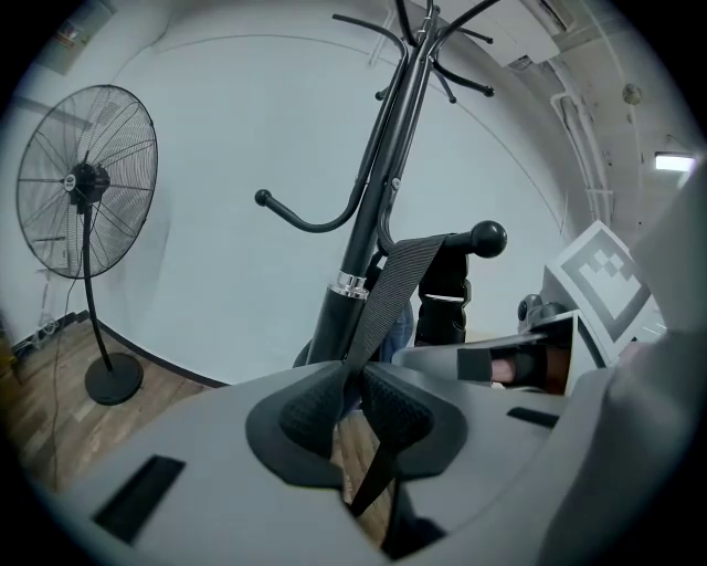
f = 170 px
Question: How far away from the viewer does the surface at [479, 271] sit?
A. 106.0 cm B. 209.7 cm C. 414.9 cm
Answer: A

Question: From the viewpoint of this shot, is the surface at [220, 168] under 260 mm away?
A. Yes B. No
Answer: B

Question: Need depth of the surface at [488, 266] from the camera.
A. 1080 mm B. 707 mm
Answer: A

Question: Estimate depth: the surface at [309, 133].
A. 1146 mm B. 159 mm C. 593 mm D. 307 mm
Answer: C

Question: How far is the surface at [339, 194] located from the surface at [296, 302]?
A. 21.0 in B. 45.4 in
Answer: A

